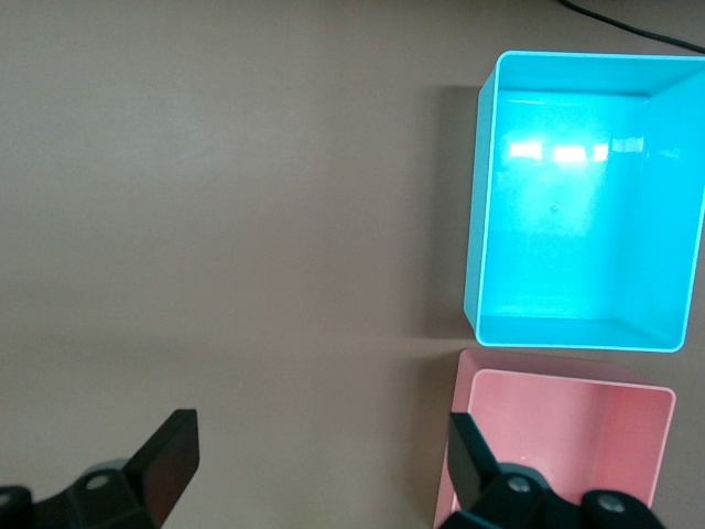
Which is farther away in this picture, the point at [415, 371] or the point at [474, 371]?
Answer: My answer is the point at [415, 371].
